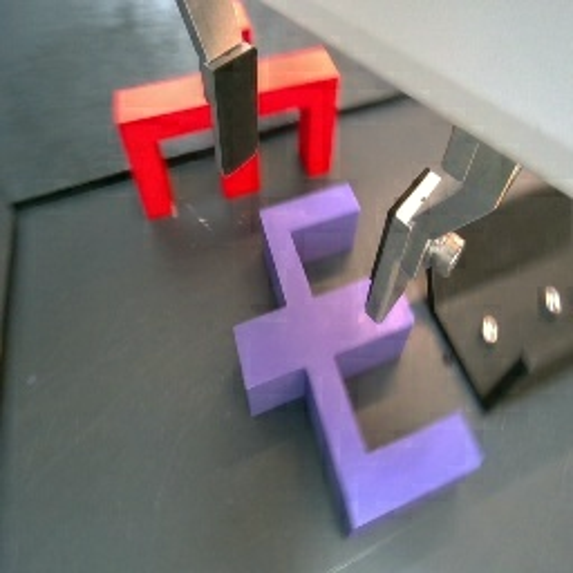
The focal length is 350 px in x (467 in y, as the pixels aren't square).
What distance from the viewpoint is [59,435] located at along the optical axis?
0.20 meters

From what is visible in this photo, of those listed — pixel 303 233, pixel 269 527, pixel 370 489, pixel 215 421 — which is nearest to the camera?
pixel 370 489

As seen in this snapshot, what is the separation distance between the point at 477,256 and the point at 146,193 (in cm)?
24.0

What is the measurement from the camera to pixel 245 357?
0.19m

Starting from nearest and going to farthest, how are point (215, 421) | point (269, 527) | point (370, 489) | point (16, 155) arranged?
point (370, 489), point (269, 527), point (215, 421), point (16, 155)

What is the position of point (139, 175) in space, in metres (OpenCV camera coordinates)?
(-0.102, -0.062, 0.255)

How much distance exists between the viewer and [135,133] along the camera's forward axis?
9.26 inches

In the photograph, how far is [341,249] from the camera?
0.26m

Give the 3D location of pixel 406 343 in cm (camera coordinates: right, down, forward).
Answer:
(8.3, 2.7, 22.9)

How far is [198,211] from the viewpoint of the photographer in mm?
284

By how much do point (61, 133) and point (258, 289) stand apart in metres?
0.19

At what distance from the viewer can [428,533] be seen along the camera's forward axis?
0.18 metres

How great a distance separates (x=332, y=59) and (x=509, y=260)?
0.667ft

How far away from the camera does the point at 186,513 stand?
7.24 inches

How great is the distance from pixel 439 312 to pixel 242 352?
0.13 metres

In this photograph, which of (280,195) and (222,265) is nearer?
(222,265)

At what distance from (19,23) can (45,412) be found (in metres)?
0.23

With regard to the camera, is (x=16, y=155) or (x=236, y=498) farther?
(x=16, y=155)

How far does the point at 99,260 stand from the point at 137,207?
0.05 m

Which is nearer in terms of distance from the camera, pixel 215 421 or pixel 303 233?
pixel 215 421

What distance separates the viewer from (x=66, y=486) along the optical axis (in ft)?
0.62

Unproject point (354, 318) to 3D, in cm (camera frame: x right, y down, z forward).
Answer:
(4.3, 1.3, 20.2)

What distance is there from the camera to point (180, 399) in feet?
0.70
